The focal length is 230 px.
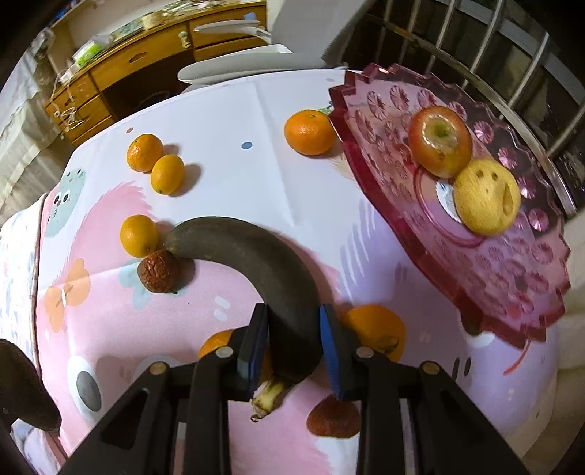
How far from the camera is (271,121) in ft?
0.681

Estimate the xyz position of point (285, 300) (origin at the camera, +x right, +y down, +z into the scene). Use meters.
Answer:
(-0.004, 0.026, 0.116)

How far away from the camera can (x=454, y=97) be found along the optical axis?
16.3 centimetres

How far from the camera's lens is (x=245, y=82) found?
242 millimetres

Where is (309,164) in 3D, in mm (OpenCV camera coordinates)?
(14, -77, 186)

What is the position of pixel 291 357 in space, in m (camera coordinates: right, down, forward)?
(-0.001, 0.056, 0.110)

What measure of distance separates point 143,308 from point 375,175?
0.181m

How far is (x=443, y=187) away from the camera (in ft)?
0.580

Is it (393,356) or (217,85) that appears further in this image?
(217,85)

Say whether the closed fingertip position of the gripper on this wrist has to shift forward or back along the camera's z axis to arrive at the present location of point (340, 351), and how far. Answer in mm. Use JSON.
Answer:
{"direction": "back", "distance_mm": 49}

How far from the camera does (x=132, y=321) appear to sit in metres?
0.137

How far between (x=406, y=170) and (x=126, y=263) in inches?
10.43

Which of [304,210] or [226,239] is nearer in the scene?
[226,239]

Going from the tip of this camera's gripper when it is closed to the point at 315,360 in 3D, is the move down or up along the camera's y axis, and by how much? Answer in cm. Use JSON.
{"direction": "down", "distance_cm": 2.3}

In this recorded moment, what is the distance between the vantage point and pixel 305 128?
0.164 metres

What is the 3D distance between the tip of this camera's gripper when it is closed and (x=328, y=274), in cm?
3.9

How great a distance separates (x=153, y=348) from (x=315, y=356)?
0.387ft

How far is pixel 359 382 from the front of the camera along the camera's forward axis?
0.067 metres

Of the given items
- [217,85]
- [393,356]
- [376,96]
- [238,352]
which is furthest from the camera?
[217,85]

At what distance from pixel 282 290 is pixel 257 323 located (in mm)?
26

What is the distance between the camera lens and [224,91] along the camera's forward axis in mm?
234

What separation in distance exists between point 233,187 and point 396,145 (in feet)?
0.501

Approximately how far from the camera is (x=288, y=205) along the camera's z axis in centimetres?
17.1

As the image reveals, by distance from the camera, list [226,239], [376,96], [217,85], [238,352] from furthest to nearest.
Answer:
[217,85] → [376,96] → [226,239] → [238,352]

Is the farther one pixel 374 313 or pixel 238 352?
pixel 374 313

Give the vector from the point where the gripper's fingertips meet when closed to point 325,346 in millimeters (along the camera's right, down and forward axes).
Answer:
(14, 7, -33)

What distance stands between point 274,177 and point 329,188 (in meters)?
0.046
